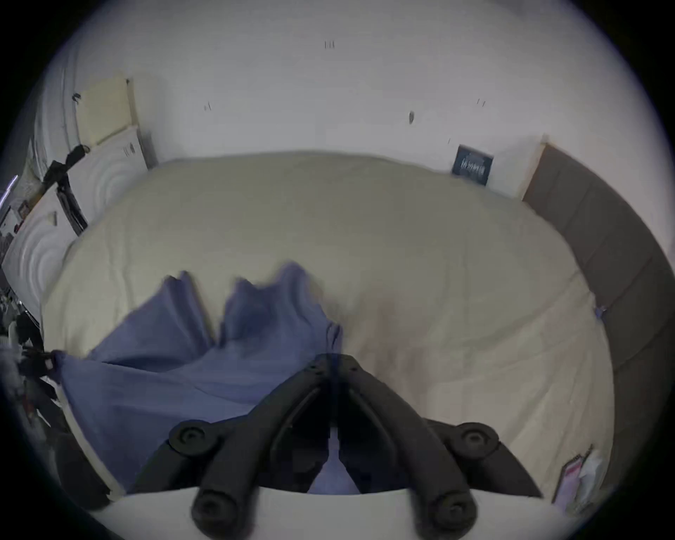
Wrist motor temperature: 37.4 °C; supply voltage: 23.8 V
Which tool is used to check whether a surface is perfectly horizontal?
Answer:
A spirit level
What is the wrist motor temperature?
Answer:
37.4 °C
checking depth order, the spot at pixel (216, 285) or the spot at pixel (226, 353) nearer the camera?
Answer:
the spot at pixel (226, 353)
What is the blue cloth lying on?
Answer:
The blue cloth is lying on the pale sheet-covered bed.
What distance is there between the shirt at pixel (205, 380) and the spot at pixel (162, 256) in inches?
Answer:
about 10.9in
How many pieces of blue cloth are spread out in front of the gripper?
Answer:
There is one piece of blue cloth.
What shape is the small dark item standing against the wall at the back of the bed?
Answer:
It is rectangular.
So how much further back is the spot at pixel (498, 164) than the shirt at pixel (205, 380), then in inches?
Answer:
about 17.2in
